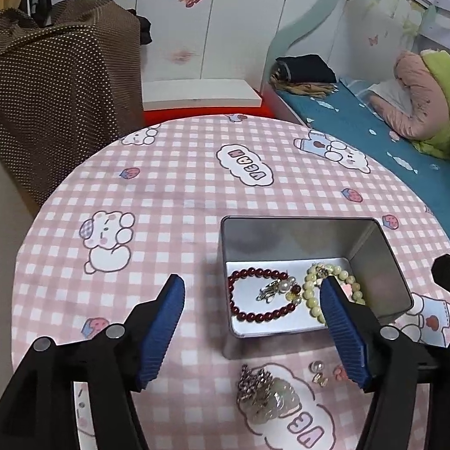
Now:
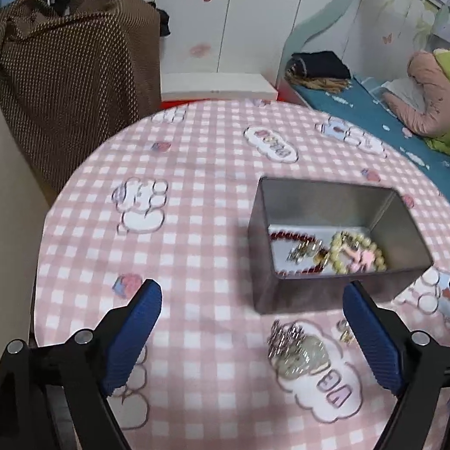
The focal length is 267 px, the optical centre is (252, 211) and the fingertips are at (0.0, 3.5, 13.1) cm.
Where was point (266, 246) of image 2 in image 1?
[228, 292]
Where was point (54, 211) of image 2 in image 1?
[25, 248]
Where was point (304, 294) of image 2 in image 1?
[272, 338]
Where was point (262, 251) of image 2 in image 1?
[226, 294]
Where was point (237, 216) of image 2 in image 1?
[205, 252]
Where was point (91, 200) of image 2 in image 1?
[60, 235]
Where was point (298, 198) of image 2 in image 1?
[266, 235]
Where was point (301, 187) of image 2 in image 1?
[268, 225]
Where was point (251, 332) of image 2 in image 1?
[219, 377]
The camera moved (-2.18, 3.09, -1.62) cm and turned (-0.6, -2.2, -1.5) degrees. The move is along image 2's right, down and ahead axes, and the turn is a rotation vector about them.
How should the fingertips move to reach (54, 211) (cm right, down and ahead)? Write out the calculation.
In image 1: (25, 248)
Lens distortion: too large to triangulate
Depth by eye ~ 23.6 cm
Right of the camera ~ -21.9 cm
Down from the camera ~ 0.0 cm
From the fingertips = (right, down, depth) - fingertips = (-21.9, 0.0, 23.6) - (0.0, 3.5, 13.1) = (-21.9, -3.5, 10.5) cm
If I closed now, would that point be between the fingertips? no
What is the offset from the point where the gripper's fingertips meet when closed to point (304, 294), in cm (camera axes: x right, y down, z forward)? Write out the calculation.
In image 1: (272, 338)
Lens distortion: too large to triangulate
Depth by eye ~ 18.2 cm
Right of the camera ~ 3.7 cm
Down from the camera ~ 5.9 cm
From the fingertips = (right, down, depth) - fingertips = (3.7, 5.9, 18.2) - (0.0, 3.5, 13.1) = (3.7, 2.4, 5.1) cm
If I closed now, would that point be between the fingertips? no
